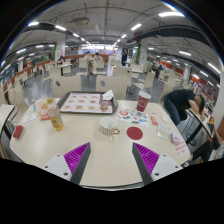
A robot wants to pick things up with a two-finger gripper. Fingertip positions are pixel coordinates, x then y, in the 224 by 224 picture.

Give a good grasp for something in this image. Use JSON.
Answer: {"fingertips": [[46, 106], [56, 101]]}

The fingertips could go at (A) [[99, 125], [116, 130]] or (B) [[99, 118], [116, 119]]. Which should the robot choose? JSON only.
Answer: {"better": "A", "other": "slips"}

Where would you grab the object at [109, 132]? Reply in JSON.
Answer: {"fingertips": [[98, 125], [116, 128]]}

